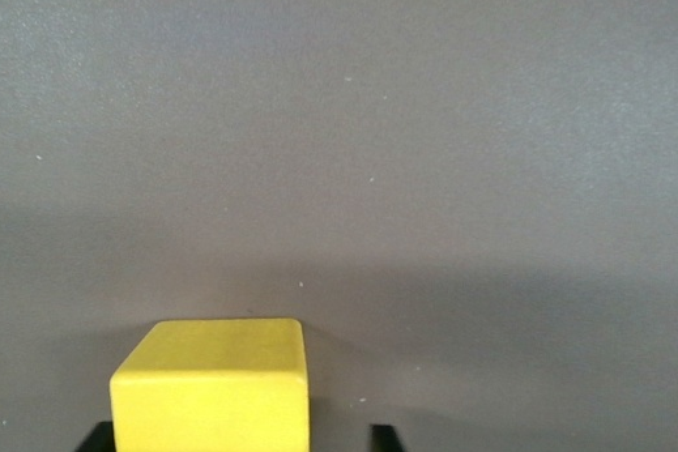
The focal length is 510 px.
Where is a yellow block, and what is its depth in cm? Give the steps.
Position in the image: (212, 429)
Edges: (113, 435), (310, 432)
Size in pixels = √((310 - 113)² + (435 - 432)²) = 197 px
Actual size ≈ 4.9 cm
Distance from the camera = focal length · actual size / size in pixels = 510 · 4.9 / 197 = 12.7 cm
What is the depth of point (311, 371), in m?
0.174
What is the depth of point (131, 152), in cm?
16.1
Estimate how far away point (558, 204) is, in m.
0.165
